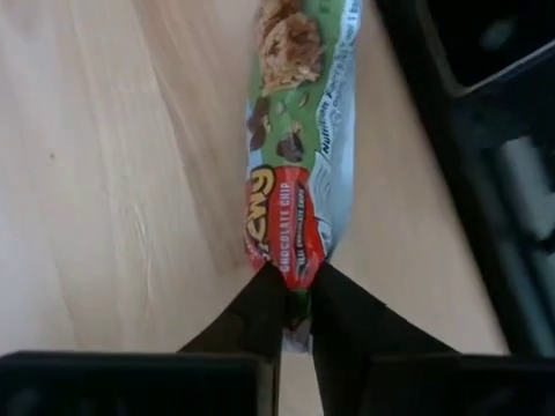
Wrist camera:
which of point column 180, row 191 and point column 413, row 83 does the camera see from farther away
Options: point column 180, row 191 | point column 413, row 83

point column 413, row 83

Need depth of point column 179, row 191 from the camera.
Options: 12 centimetres | 3 centimetres | 25 centimetres | 6 centimetres

12 centimetres

please estimate depth for point column 408, row 56
Options: 31 centimetres | 125 centimetres | 62 centimetres | 15 centimetres

15 centimetres

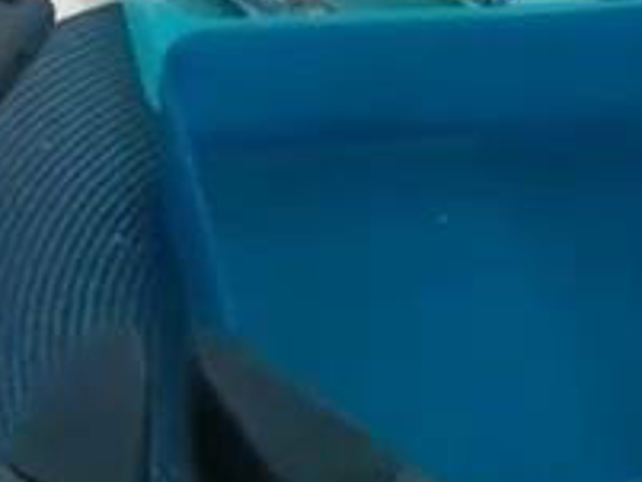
which of point column 611, row 75 and point column 375, row 416 does the camera see from farther away
Options: point column 375, row 416 | point column 611, row 75

point column 611, row 75

Need depth of point column 487, row 52 from the camera.
Options: 45 centimetres | 30 centimetres

45 centimetres

please estimate depth for point column 327, row 435
Options: 13 centimetres | 34 centimetres | 21 centimetres | 8 centimetres

8 centimetres

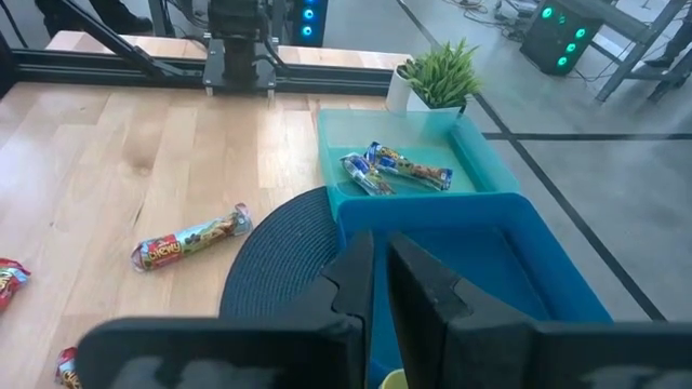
which of point column 519, row 107 and point column 415, row 28 does the camera see from farther away
Options: point column 519, row 107 | point column 415, row 28

point column 415, row 28

Need depth of point column 281, row 184 from the camera.
Options: 51 centimetres | 35 centimetres

51 centimetres

please estimate depth for point column 71, row 130
Options: 83 centimetres | 52 centimetres | 20 centimetres | 32 centimetres

52 centimetres

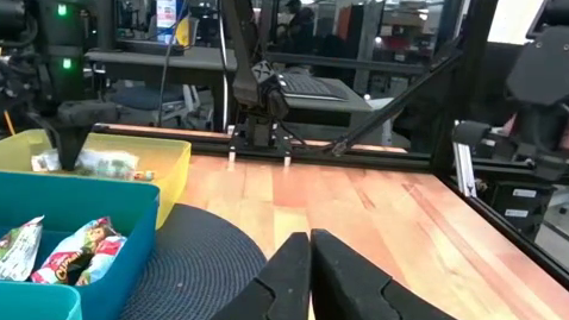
which of point column 88, row 117 and point column 233, row 313 does the camera see from farther away
Options: point column 233, row 313 | point column 88, row 117

point column 88, row 117

Need depth of point column 331, row 126 from the camera.
Options: 110 centimetres | 191 centimetres | 333 centimetres

110 centimetres

please estimate depth for point column 382, row 42
Options: 383 centimetres | 231 centimetres

383 centimetres

